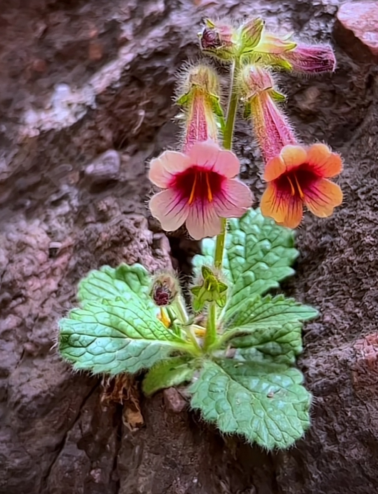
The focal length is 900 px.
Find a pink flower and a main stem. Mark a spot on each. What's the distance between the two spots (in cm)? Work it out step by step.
Pink flower: pixel (198, 190), depth ≈ 42.4 cm
Main stem: pixel (227, 146), depth ≈ 45.2 cm
Offset in the image plane ≈ 2.8 cm
Depth offset = 45.2 − 42.4 = 2.8 cm
Straight-line distance = √(offset in the image plane² + depth offset²) = √(2.8² + 2.8²) = 4.0 cm
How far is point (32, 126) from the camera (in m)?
0.574
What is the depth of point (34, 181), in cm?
57.2
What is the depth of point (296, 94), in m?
0.552
